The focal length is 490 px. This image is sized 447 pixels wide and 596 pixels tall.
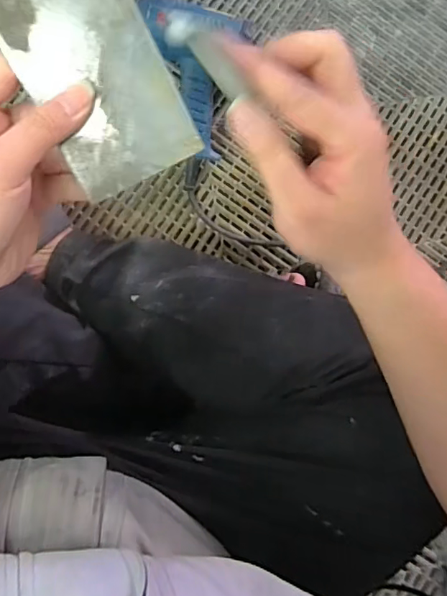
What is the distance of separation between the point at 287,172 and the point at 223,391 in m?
0.257

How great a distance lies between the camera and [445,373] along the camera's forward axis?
1.017 feet

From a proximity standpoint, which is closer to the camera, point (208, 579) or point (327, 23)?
point (208, 579)

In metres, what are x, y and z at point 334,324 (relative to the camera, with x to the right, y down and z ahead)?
(0.093, 0.019, 0.427)

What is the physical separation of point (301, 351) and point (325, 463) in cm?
8.6

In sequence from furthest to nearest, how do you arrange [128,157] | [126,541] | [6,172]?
[126,541], [128,157], [6,172]

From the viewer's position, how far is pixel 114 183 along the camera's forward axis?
290 mm

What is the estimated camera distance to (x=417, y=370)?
323mm

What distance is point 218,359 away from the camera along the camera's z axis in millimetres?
468

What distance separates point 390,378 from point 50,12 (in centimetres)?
31.1

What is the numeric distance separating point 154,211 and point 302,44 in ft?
1.424

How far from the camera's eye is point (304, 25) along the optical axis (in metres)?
0.648

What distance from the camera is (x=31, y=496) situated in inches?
14.24

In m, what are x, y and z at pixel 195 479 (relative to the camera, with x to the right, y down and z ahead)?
(-0.023, 0.143, 0.443)

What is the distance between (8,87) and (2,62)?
0.045 feet

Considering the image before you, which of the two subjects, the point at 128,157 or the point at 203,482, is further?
the point at 203,482

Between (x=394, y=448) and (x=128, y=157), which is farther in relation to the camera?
(x=394, y=448)

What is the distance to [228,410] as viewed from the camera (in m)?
0.462

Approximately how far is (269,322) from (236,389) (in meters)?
0.065

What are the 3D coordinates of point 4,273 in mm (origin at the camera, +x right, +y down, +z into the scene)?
(-130, -17, 296)

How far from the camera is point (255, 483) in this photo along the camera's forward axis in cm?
43.8

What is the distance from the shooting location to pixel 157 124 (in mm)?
279

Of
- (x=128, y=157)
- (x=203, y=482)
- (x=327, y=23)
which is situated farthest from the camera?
(x=327, y=23)
